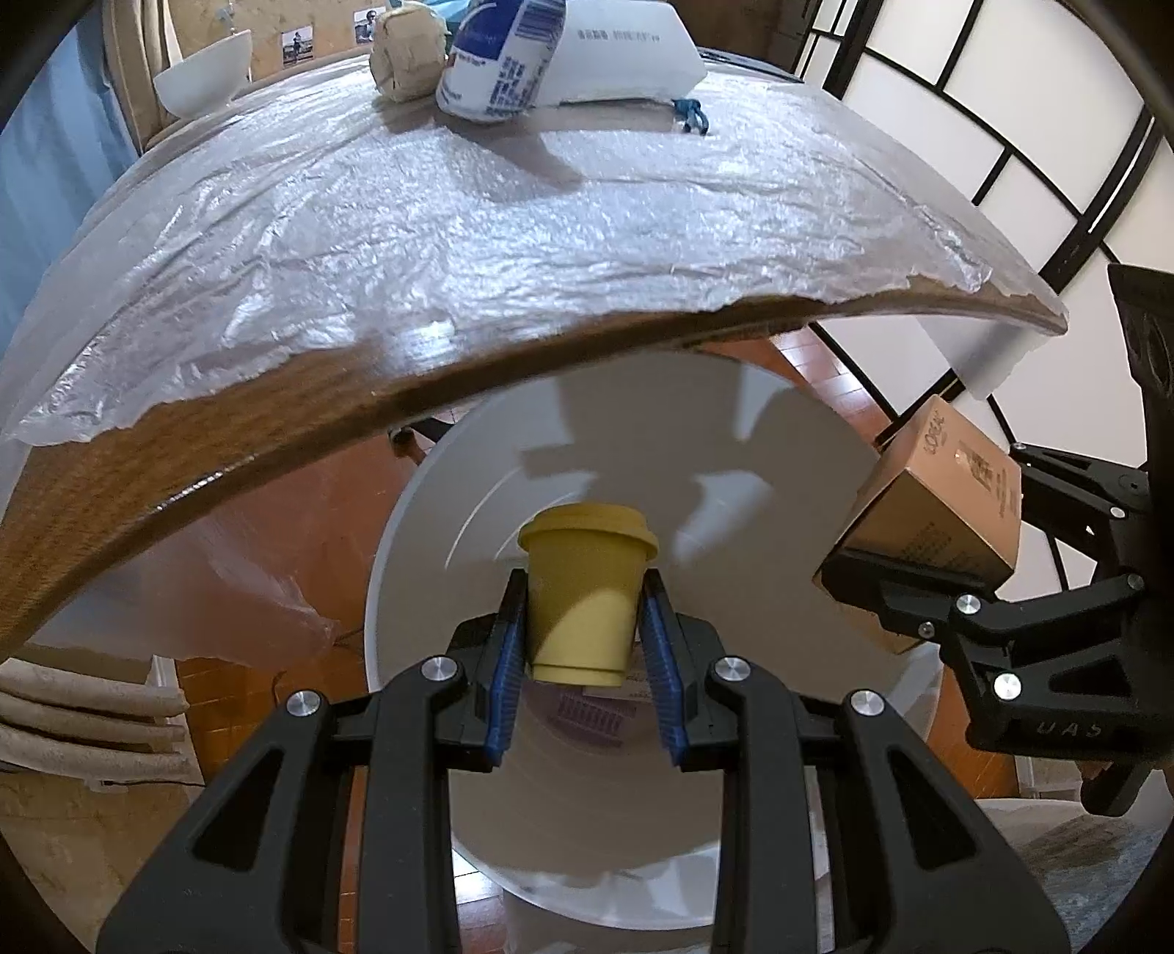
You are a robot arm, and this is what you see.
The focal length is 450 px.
Q: To push the box at [946, 505] off the farther of the photo's left and right edges, which side of it do I poke, right or left?
A: right
Q: If this photo were cropped to just its left half, would most of the box at [946, 505] survive the crop?
A: no
